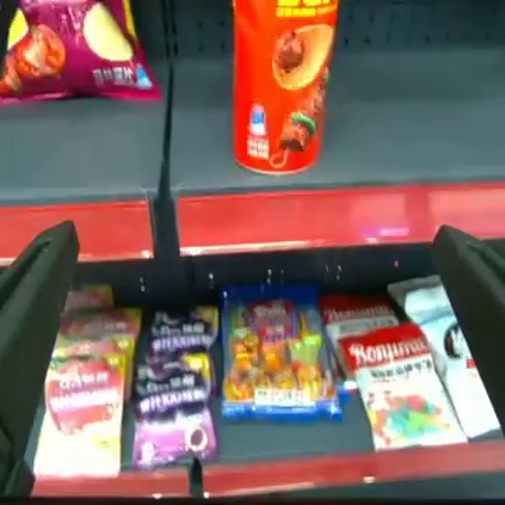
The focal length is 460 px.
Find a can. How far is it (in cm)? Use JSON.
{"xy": [285, 28], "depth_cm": 27.2}
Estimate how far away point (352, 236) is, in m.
0.321
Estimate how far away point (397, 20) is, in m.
0.532
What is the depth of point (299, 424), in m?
0.618
